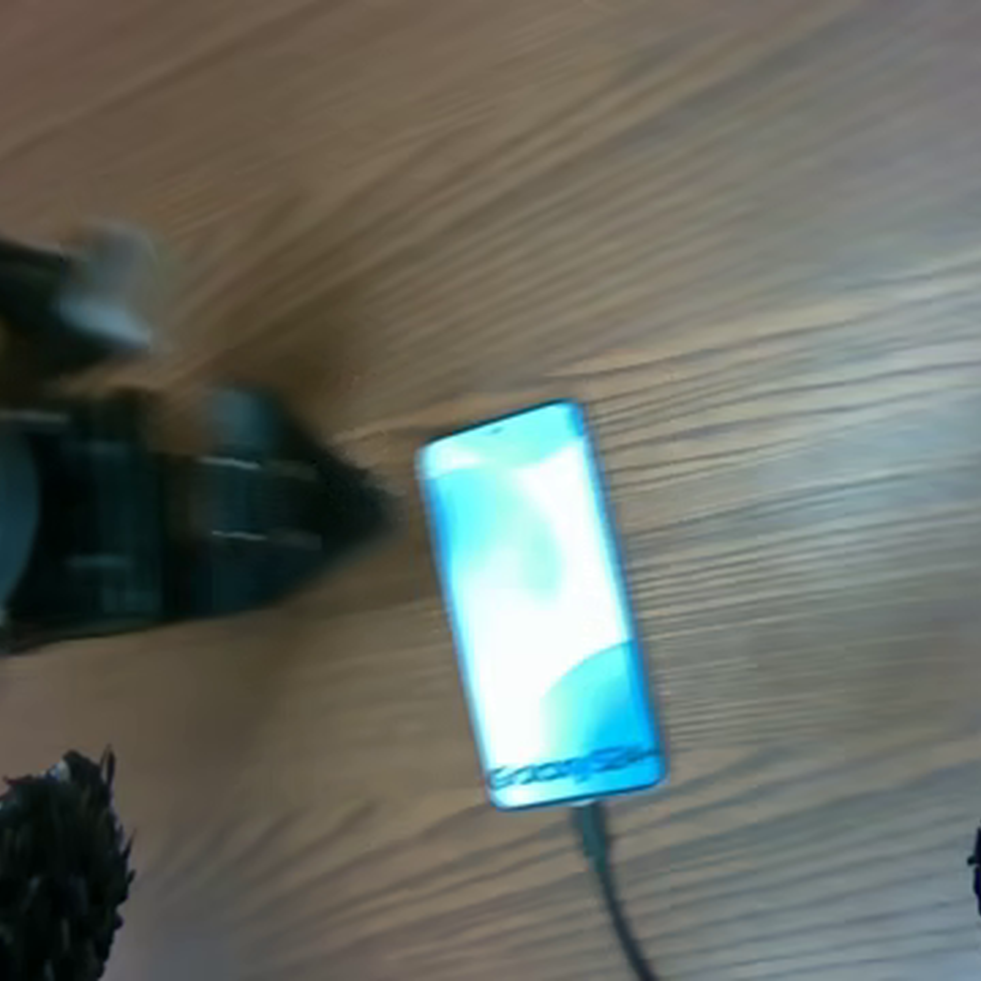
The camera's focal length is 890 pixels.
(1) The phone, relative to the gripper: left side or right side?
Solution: Left
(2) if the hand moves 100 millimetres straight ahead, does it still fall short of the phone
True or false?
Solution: True
